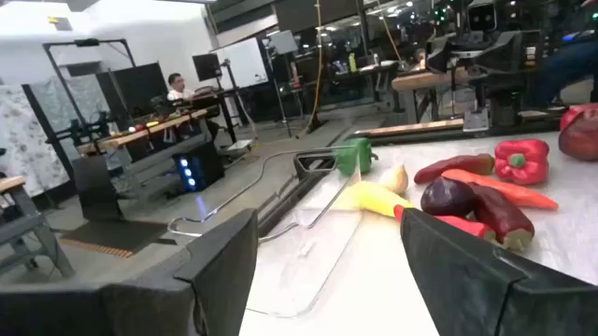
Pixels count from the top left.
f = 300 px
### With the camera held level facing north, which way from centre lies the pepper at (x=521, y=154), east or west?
east

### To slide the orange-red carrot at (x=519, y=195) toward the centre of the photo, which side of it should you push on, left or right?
right

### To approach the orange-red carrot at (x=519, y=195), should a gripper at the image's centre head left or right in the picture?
right

